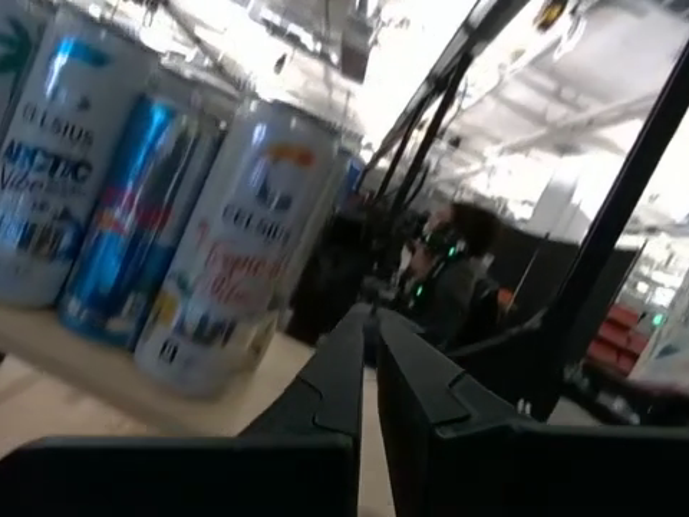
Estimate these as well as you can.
Q: How far does the point at (659,376) lie from the point of view of this shot?
a: 246.3 centimetres
b: 127.9 centimetres
A: a
Q: Give an estimate of the distance between the cans at pixel (118,187) and the point at (326,141).
a: 23.8 centimetres
b: 11.0 centimetres
A: b
Q: How far away does the cans at pixel (118,187) sit from the point where this was shot?
a: 42.3 centimetres
b: 23.5 centimetres
A: b
Q: How far off is the point at (326,141) from whoever took this picture?
a: 144.2 centimetres
b: 23.1 centimetres
c: 42.5 centimetres
d: 78.3 centimetres
A: b
Q: How far is it from the point at (267,223) over to the point at (659,376)?
a: 140.6 centimetres
b: 286.0 centimetres
A: b
Q: Checking: how far is the point at (137,398) from my camera right now?
a: 89.6 centimetres
b: 44.5 centimetres
c: 11.0 centimetres
d: 22.1 centimetres
A: d
